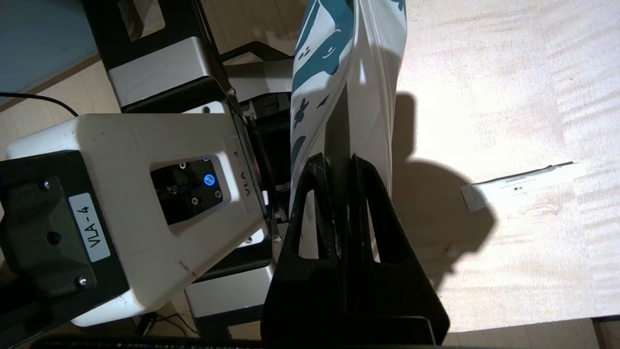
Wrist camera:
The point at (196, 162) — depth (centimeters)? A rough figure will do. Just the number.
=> 45
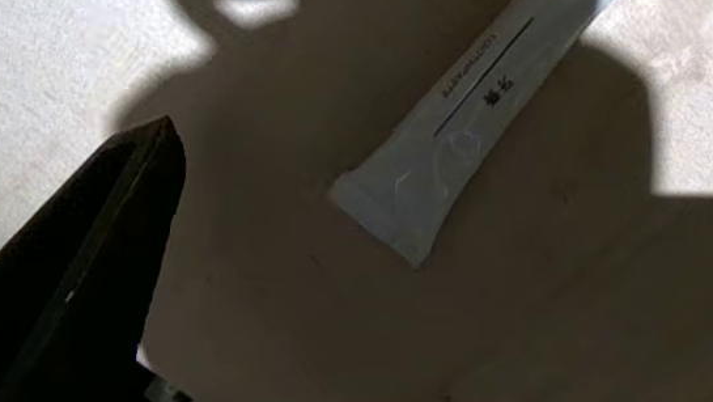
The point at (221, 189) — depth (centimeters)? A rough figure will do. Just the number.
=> 15
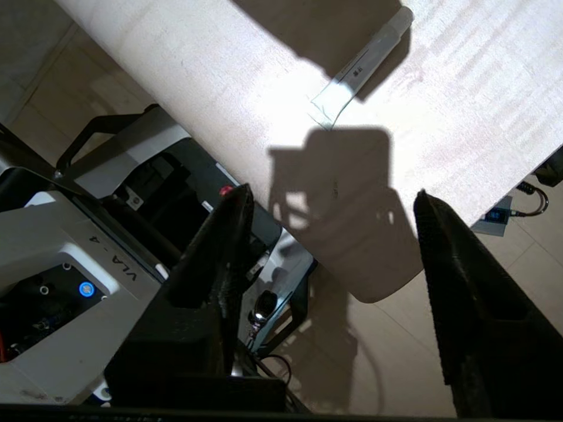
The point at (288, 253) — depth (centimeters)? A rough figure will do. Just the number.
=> 76
